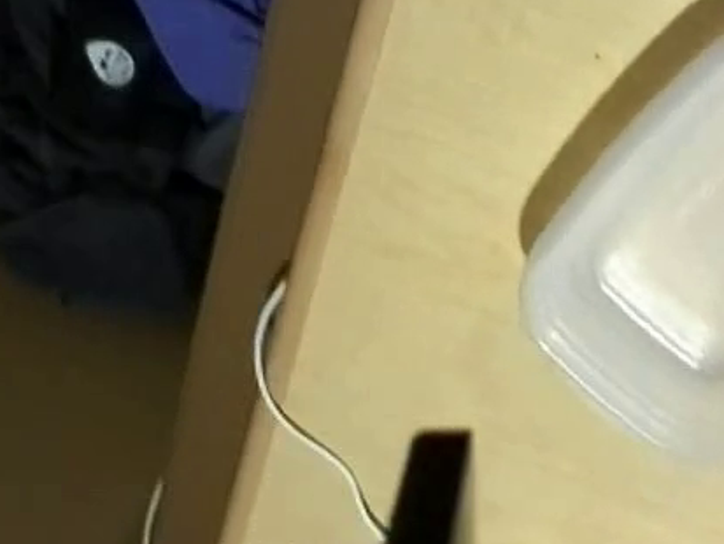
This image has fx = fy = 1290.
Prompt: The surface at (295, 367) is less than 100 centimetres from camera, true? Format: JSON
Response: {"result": true}

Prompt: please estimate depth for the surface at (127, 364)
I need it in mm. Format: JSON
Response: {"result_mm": 1141}

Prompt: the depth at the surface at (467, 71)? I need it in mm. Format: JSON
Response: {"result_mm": 682}

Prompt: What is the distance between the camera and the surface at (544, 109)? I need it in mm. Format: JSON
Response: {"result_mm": 670}

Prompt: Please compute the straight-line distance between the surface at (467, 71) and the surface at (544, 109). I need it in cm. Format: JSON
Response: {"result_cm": 4.6}

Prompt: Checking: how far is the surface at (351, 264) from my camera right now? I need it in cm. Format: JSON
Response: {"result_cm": 77.0}

